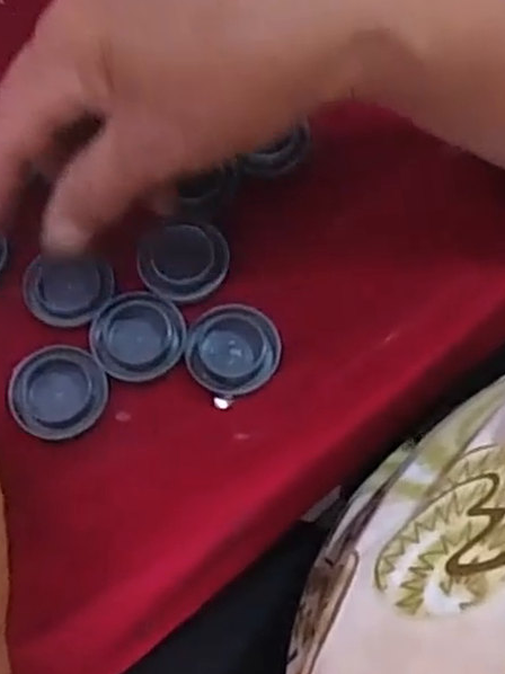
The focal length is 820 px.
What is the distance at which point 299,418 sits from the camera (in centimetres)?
28.6

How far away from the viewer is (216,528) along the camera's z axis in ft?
0.905

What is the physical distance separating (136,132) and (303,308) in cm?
9.0

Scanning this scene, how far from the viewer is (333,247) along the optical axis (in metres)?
0.307

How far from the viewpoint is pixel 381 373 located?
0.293 meters

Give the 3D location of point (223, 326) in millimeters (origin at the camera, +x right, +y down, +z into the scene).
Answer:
(-10, -4, 297)

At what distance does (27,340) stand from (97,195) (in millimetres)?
63

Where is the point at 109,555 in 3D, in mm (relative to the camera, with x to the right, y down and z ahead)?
(-47, 72, 266)

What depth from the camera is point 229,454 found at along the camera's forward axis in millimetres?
281

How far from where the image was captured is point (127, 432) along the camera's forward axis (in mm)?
285

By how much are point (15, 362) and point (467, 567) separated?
0.559 feet

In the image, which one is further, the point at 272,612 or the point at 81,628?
the point at 272,612

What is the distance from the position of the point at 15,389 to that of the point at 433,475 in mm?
149

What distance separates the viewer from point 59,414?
0.284 m

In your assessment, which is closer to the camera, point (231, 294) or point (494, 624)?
point (494, 624)

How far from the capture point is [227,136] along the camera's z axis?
0.250 meters

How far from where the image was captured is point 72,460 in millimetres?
278

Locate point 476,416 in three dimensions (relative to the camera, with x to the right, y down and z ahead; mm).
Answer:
(83, 30, 306)

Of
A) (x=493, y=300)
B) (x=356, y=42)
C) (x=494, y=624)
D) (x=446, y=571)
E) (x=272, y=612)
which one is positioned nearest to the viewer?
(x=494, y=624)

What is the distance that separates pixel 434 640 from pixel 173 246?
0.167m

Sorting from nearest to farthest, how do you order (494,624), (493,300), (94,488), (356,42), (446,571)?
1. (494,624)
2. (446,571)
3. (356,42)
4. (94,488)
5. (493,300)
